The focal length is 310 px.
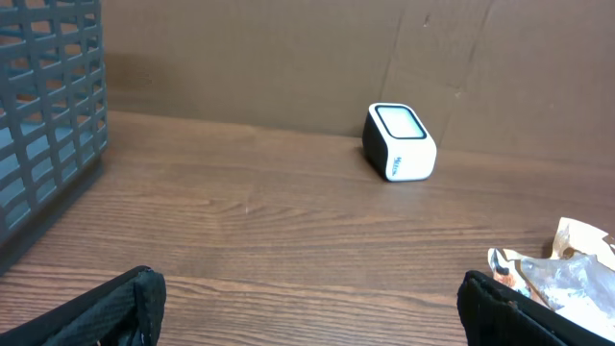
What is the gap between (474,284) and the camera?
0.09m

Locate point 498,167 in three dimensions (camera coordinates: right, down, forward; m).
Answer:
(0.362, -0.012, 0.592)

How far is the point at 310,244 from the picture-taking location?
351mm

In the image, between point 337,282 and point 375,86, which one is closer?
point 337,282

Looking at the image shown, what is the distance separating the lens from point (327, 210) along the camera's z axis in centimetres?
41.0

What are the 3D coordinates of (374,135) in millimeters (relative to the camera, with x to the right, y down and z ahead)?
(107, -62, 512)

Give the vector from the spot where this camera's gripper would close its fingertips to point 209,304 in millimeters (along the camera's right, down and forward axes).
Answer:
(-86, 80, 175)

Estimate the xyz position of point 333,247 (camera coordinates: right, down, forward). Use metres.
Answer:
(0.029, 0.083, 0.353)

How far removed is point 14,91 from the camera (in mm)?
235

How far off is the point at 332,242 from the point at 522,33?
1.649 ft

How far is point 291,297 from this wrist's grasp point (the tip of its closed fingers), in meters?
0.21

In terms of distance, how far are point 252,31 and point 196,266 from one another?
1.351 ft

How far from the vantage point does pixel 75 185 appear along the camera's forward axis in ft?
1.20

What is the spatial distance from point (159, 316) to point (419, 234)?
348 mm

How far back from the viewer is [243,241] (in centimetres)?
34.1

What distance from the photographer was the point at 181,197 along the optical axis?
39.2 centimetres

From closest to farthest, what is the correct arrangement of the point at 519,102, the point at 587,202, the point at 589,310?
1. the point at 589,310
2. the point at 587,202
3. the point at 519,102

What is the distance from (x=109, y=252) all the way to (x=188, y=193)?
118 mm

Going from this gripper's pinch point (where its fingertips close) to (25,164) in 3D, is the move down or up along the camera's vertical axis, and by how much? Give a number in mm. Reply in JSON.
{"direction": "up", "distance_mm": 41}

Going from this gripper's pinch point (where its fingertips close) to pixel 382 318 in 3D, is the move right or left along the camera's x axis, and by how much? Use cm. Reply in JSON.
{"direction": "right", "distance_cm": 6.8}

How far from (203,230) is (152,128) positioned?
294 mm

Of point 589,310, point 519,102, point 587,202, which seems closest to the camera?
point 589,310

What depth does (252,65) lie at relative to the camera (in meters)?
0.57

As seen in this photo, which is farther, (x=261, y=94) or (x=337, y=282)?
(x=261, y=94)

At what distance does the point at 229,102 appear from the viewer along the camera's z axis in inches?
23.70

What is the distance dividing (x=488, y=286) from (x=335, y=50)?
53.2cm

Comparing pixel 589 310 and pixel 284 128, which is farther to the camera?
pixel 284 128
